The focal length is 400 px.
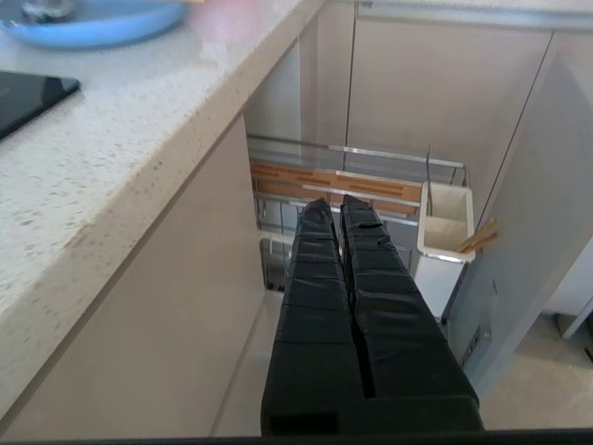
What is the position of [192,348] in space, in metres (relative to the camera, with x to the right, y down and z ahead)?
(-0.106, 0.128, 0.405)

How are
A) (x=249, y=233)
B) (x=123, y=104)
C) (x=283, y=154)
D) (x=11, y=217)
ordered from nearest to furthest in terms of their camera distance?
(x=11, y=217), (x=123, y=104), (x=249, y=233), (x=283, y=154)

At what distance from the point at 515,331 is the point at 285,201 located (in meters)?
0.40

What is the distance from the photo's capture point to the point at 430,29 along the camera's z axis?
0.67 metres

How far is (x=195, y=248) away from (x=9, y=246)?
0.20 meters

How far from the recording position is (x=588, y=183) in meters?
0.43

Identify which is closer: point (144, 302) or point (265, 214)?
point (144, 302)

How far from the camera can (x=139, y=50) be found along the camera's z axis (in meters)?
0.38

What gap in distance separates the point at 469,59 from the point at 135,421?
2.308 feet

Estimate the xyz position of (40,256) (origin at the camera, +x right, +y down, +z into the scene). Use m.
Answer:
(-0.118, 0.016, 0.185)

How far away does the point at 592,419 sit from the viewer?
883 millimetres

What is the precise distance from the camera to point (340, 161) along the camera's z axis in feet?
2.89

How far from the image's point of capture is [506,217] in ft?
2.32

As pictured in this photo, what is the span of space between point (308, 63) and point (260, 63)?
34.3cm

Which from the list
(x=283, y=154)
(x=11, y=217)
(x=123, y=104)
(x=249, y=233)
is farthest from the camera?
(x=283, y=154)

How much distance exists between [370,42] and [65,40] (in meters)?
0.50

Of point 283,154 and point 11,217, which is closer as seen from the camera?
point 11,217

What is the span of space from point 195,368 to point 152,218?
0.745 ft

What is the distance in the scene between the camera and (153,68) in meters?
0.35

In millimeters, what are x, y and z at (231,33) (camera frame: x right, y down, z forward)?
(-67, -192, 411)

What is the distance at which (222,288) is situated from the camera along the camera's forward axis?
0.47 metres

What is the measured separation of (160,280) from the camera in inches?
12.85

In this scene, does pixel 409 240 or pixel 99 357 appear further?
pixel 409 240
